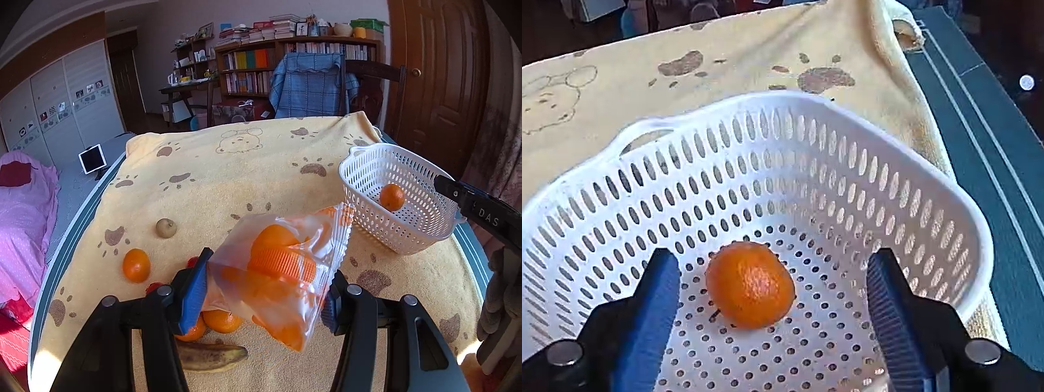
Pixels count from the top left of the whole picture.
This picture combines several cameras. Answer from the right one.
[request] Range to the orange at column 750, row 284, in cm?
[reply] 20.3 cm
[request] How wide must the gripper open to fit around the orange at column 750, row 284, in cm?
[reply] 3.5 cm
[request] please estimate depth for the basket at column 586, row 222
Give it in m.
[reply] 0.219 m
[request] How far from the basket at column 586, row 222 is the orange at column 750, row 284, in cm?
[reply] 8.5 cm
